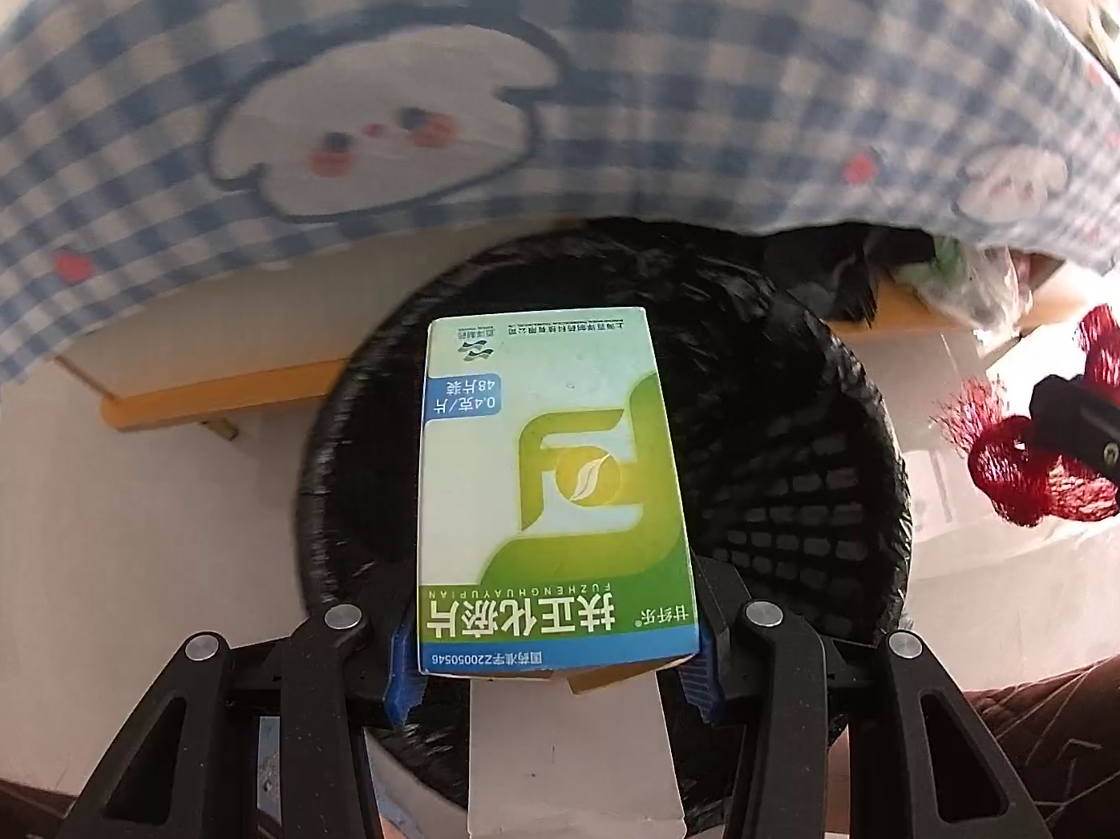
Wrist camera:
Query: What does the box @ (553, 550) measure across? (in mm) Format: JSON
Result: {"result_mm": 47}
Query: The box @ (553, 550) is how far from the camera? (in mm) Format: JSON
Result: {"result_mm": 82}
